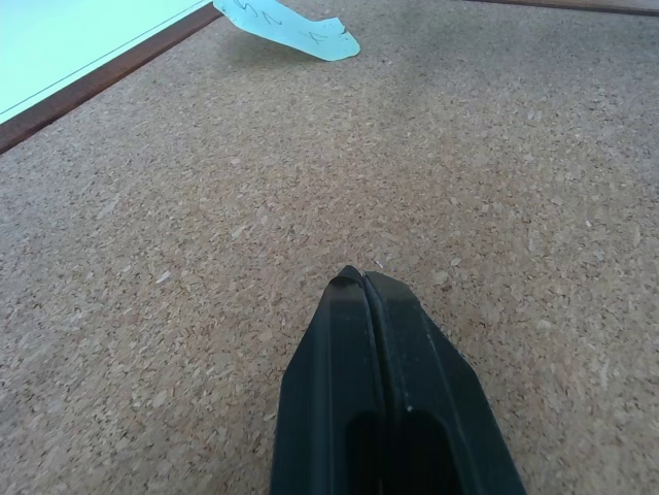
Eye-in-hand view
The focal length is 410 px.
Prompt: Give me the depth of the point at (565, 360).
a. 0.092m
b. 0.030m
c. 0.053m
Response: a

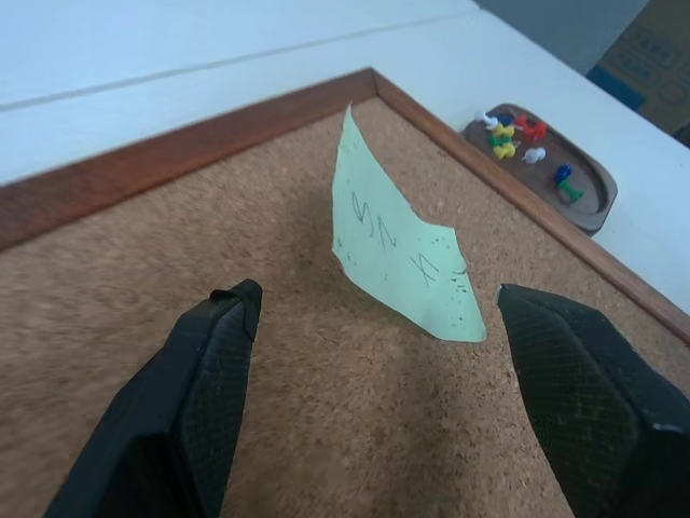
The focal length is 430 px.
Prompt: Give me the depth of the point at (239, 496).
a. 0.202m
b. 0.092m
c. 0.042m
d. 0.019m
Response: b

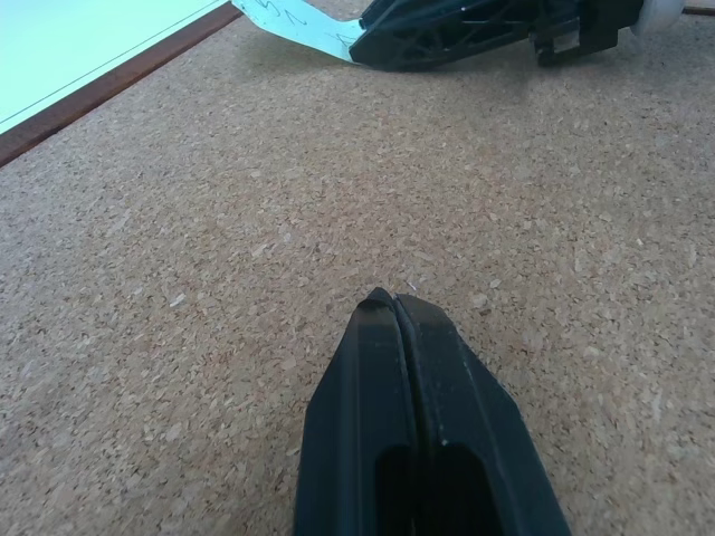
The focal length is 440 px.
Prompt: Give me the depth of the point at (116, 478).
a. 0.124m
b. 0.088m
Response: b

